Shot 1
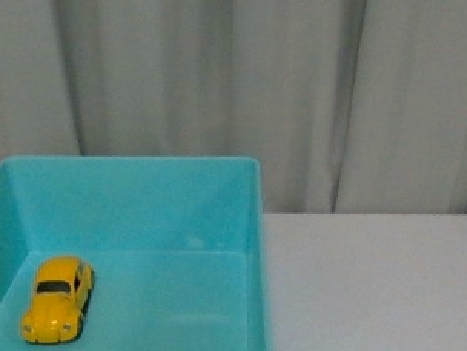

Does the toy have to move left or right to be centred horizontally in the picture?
right
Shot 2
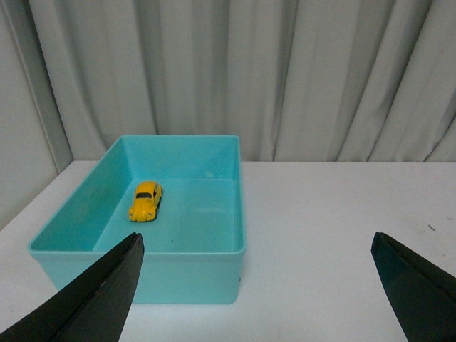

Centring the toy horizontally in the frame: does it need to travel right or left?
right
